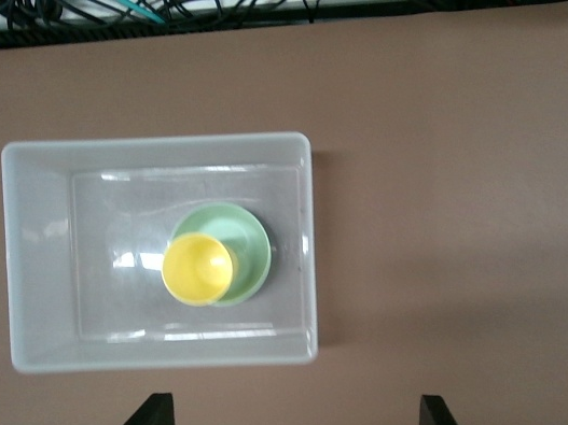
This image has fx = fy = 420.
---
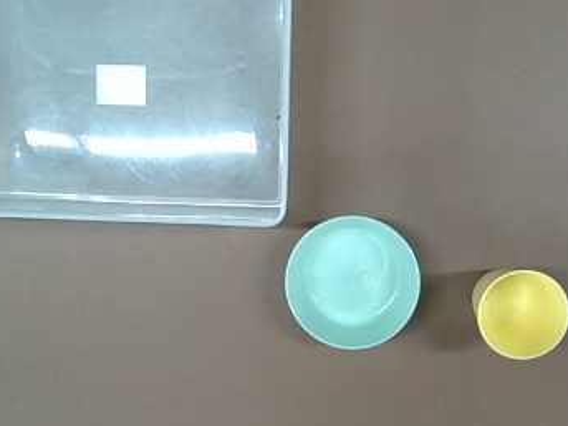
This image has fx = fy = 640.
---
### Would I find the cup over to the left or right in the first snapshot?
Left

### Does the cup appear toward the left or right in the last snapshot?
Right

